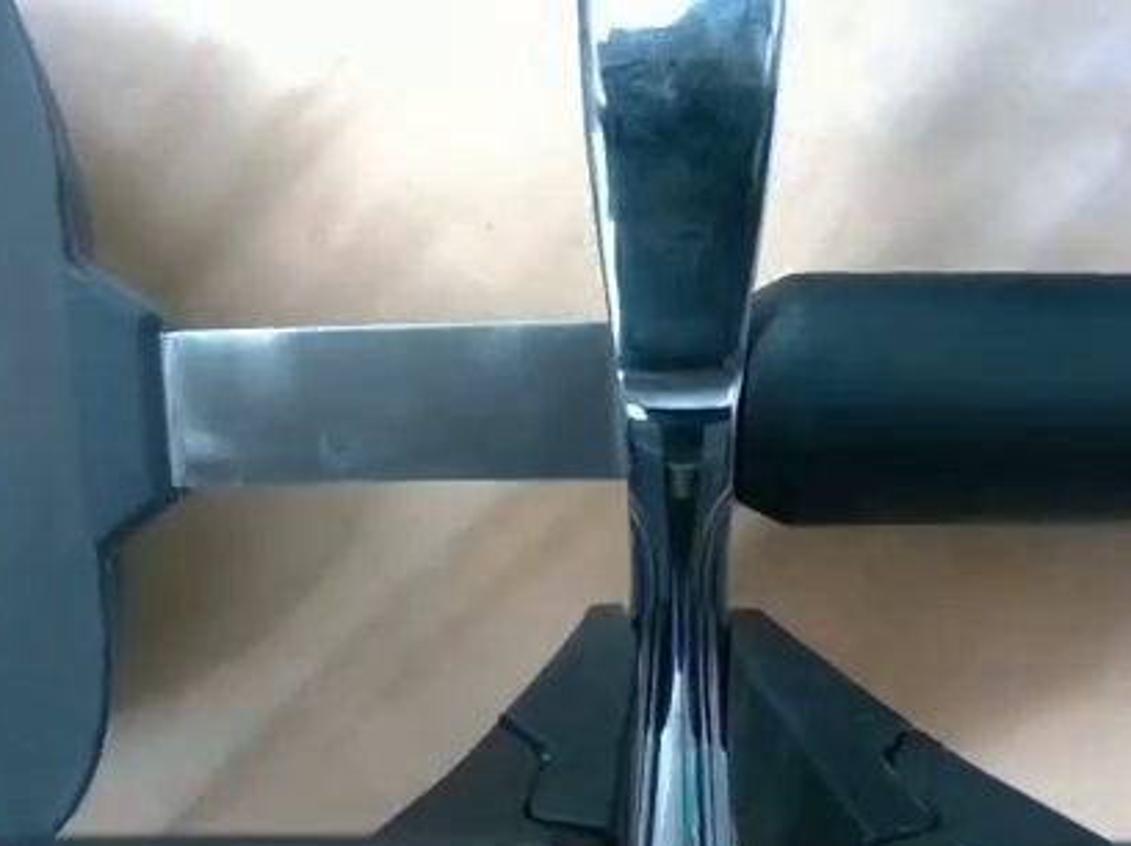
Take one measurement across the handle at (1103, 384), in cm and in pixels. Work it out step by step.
Physical size ≈ 2.4 cm
Opposite edges: (1103, 277), (1103, 515)
Size in the image = 515 - 277 = 238 px
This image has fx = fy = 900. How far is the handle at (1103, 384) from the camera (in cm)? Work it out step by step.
Distance = focal length · physical size / size in the image = 900 · 2.4 / 238 = 9.1 cm
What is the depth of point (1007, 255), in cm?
11.5
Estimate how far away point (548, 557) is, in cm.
13.6
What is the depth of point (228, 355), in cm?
10.1
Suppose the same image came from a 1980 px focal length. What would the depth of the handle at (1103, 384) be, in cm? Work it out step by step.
Distance = focal length · physical size / size in the image = 1980 · 2.4 / 238 = 20.0 cm
